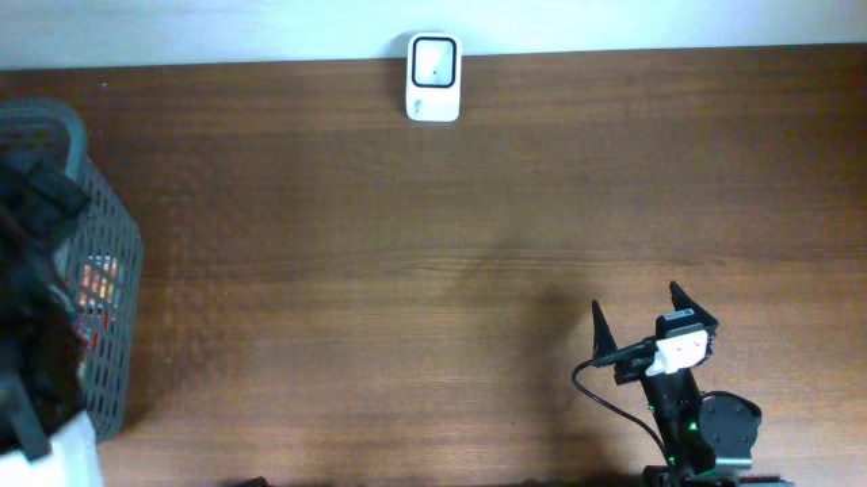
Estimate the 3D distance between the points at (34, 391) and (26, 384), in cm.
0.6
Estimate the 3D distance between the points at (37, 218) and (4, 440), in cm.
20.1
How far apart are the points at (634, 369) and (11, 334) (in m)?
0.59
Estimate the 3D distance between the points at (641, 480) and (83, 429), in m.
0.58
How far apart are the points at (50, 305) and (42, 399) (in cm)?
6.1
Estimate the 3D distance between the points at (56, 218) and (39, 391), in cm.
19.0
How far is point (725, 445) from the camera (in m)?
0.59
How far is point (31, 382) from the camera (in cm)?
32.8
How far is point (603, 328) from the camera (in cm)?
72.9
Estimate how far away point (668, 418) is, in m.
0.68
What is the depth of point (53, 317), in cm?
36.3
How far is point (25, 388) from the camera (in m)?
0.32
